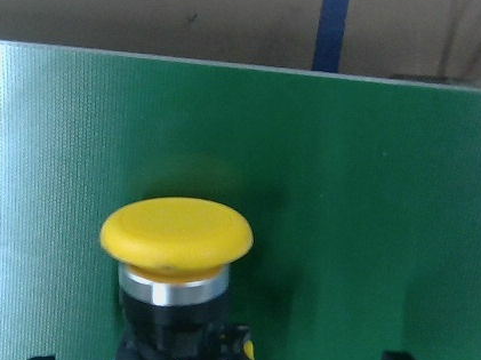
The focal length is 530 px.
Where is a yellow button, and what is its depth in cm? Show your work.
Position in the image: (167, 237)
Opposite edges: (101, 237), (251, 237)
Size in pixels = 251 - 101 = 150 px
Physical size ≈ 4.0 cm
Depth = focal length × physical size / size in pixels = 530 × 4.0 / 150 = 14.1 cm
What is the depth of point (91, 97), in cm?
15.3
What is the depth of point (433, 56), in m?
0.209
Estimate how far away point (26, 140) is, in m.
0.157
